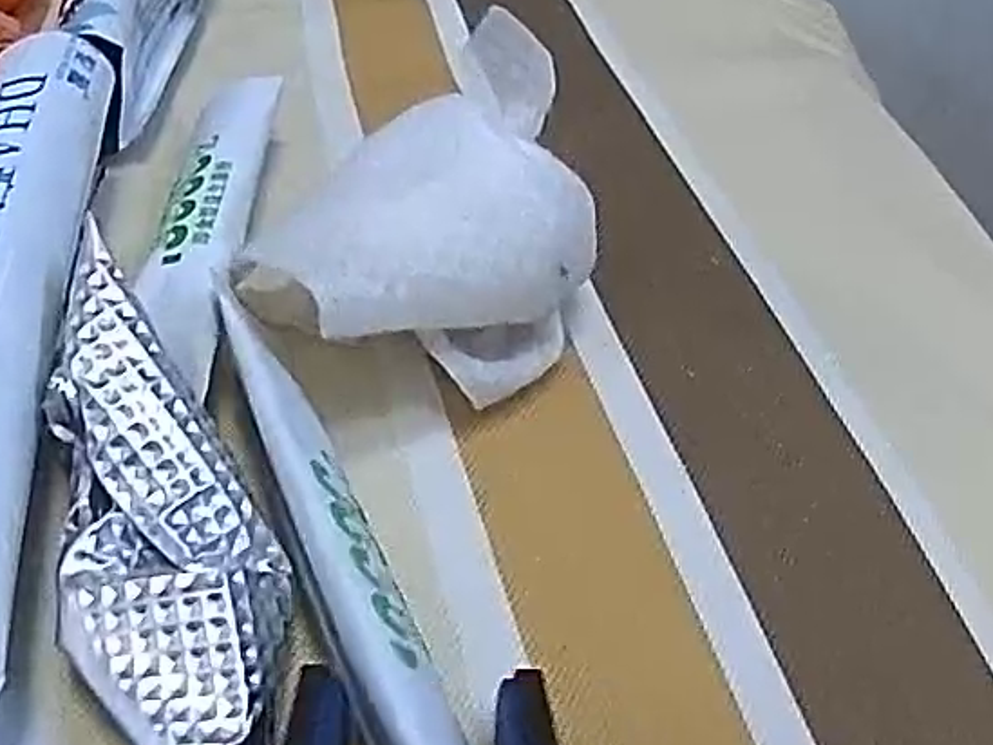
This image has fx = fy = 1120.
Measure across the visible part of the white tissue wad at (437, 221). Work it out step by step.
Real size ≈ 4.4 cm
Edge pixels: (361, 142), (562, 350)
Size in pixels = √((562 - 361)² + (350 - 142)²) = 289 px
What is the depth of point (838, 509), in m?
0.157
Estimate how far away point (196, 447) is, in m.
0.135
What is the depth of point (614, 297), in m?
0.189
